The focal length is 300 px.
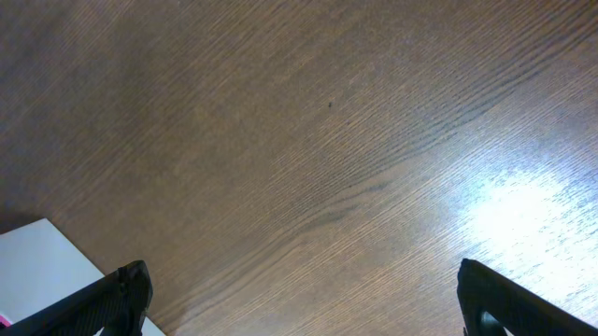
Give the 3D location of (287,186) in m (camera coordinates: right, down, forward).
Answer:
(-0.009, 0.019, 0.293)

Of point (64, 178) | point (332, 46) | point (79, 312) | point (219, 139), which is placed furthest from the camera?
point (64, 178)

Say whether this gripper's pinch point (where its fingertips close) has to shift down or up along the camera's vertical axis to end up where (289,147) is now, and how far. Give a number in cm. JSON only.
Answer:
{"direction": "up", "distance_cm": 5.3}

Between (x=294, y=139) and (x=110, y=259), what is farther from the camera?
(x=110, y=259)

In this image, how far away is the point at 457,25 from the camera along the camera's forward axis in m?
0.26

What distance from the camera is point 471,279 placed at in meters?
0.09

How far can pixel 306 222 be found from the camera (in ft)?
0.98

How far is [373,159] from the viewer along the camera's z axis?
0.926ft

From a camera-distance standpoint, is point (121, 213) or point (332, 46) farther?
point (121, 213)

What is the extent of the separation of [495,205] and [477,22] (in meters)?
0.16

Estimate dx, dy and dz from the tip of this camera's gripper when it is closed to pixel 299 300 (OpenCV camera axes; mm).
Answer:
(4, 104, 219)

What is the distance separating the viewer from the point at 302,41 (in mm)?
269

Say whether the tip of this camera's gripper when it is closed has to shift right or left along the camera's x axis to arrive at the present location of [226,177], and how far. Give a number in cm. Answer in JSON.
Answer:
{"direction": "left", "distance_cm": 6.8}

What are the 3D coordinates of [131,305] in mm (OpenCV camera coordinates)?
(-46, 39, 84)

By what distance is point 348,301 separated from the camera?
310 mm

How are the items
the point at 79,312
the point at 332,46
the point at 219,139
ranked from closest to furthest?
1. the point at 79,312
2. the point at 332,46
3. the point at 219,139

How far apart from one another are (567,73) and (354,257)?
247mm

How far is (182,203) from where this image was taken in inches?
11.99

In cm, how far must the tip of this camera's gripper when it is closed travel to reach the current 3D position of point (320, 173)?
19.7

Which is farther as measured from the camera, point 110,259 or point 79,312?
point 110,259

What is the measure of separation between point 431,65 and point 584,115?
139mm

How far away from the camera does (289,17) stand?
0.873 feet

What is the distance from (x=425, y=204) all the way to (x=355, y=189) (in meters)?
0.07

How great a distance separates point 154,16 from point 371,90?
0.21 metres

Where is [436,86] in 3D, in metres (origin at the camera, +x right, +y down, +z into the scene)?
(0.124, -0.071, 0.267)

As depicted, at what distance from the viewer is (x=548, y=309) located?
2.54 inches

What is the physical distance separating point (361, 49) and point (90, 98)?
0.26 metres
